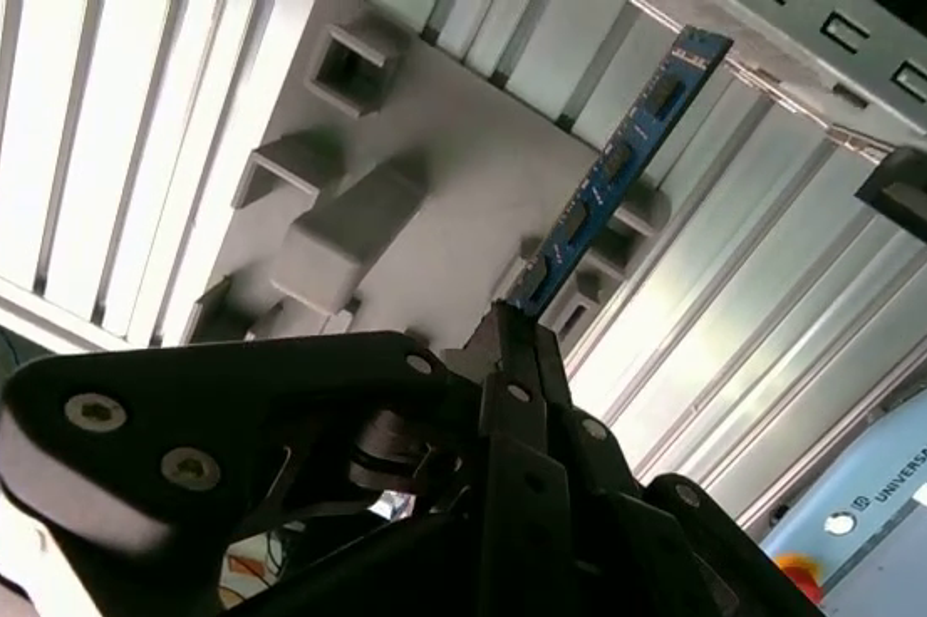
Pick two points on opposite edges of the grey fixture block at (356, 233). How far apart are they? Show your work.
True size ~ 3.1 cm
Endpoints: (317, 204), (382, 252)
Apparent size = sqrt((382 - 317)**2 + (252 - 204)**2) = 81 px
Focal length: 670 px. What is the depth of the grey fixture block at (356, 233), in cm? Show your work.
Distance = focal length * true size / apparent size = 670 * 3.1 / 81 = 25.6 cm
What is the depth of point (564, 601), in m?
0.078
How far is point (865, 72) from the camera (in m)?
0.164
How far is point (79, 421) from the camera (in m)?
0.074
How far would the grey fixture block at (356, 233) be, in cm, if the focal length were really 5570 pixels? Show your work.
Distance = focal length * true size / apparent size = 5570 * 3.1 / 81 = 213.2 cm
